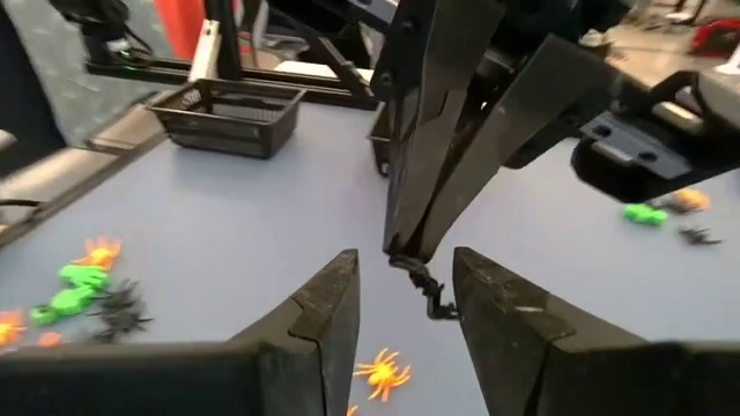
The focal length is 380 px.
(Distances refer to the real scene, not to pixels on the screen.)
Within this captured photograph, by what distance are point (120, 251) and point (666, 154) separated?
14.64 inches

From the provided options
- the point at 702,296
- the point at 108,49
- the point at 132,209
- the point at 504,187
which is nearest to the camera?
the point at 702,296

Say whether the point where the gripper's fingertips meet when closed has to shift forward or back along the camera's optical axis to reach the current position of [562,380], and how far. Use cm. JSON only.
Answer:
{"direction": "back", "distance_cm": 5.3}

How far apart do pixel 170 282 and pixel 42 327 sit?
82 millimetres

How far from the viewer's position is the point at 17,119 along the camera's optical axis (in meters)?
1.735

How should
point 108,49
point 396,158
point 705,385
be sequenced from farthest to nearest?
point 108,49, point 396,158, point 705,385

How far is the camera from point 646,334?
0.893ft

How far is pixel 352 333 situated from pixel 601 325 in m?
0.051

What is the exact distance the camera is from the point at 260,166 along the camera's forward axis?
43.4 cm

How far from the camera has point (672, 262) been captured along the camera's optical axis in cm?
33.4

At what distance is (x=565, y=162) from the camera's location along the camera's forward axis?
470 millimetres

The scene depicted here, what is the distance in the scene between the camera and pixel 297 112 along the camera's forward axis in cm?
48.0

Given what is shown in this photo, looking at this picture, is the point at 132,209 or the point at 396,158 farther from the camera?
the point at 132,209

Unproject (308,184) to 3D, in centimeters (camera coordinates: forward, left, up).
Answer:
(40.9, 6.6, 2.5)

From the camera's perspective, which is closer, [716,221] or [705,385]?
[705,385]

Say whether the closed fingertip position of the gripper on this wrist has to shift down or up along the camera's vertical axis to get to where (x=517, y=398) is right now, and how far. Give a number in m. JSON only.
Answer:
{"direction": "down", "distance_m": 0.017}

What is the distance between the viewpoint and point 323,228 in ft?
1.153

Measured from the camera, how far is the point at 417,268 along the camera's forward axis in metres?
0.119

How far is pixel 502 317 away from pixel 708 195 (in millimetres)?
500

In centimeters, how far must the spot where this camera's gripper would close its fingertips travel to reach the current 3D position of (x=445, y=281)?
20.6

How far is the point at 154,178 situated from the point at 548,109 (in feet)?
1.347

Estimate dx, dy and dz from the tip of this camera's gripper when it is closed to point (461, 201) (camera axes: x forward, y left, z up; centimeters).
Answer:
(0.4, -1.7, 2.0)

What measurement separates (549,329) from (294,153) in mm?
427

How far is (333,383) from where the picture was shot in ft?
0.228

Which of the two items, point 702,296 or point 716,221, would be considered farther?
point 716,221

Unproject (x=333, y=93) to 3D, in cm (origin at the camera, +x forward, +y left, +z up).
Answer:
(57.7, 5.4, 17.6)

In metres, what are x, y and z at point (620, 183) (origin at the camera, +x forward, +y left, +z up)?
(0.164, -0.111, 0.011)
